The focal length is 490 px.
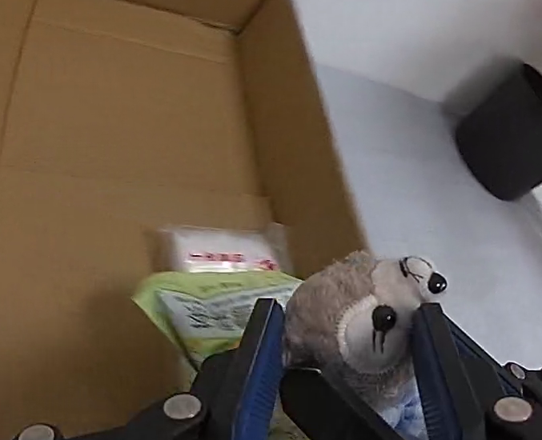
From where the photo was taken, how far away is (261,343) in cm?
11.0

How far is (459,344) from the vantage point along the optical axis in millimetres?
105

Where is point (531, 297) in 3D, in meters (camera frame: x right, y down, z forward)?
(0.245, 0.078, 0.418)

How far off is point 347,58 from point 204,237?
0.28 metres

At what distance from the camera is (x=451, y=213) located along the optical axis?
42.7cm

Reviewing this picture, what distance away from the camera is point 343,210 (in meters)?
0.26

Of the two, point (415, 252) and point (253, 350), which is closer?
point (253, 350)

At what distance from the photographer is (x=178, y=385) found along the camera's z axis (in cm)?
22.5

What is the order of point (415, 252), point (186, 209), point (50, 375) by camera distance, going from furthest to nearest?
1. point (415, 252)
2. point (186, 209)
3. point (50, 375)

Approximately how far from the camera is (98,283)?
0.760 feet

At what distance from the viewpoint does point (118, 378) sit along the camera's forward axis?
8.38 inches

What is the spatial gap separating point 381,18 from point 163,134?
233 mm

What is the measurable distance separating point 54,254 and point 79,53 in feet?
0.47

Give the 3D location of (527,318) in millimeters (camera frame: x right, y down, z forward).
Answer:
(229, 94, 397)

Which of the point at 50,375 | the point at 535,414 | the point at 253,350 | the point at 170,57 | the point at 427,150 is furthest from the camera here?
the point at 427,150

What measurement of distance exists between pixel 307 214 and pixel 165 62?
153mm

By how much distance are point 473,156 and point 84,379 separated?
0.43 metres

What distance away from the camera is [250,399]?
92 mm

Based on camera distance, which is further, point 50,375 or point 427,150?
point 427,150

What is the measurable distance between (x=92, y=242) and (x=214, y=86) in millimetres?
155

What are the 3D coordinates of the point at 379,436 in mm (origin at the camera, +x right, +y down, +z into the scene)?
(23, 50, 103)

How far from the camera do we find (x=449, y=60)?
0.47 metres
